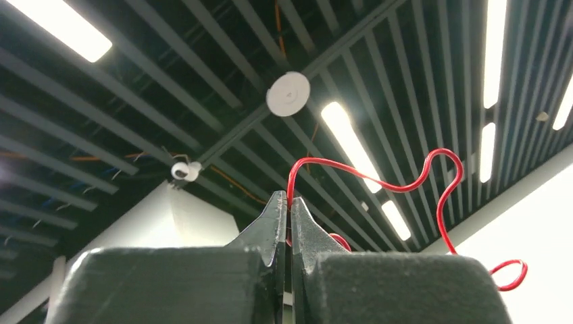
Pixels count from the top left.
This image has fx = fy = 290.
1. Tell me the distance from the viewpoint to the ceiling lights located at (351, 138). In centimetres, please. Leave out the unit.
197
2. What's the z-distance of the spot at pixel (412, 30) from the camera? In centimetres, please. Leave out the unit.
170
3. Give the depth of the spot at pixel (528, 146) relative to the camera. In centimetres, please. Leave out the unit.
277
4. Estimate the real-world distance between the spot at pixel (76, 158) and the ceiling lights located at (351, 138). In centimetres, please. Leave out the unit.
158
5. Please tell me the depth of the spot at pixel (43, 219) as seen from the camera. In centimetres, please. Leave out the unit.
152
